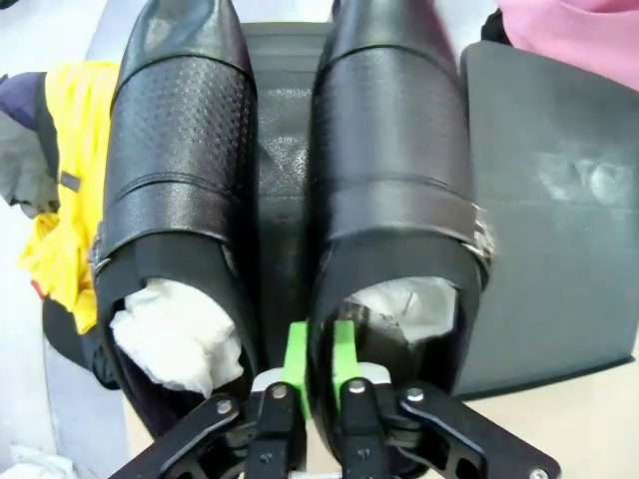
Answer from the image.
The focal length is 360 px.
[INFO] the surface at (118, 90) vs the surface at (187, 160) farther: surface at (118, 90)
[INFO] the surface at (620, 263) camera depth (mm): 232
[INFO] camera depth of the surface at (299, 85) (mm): 202
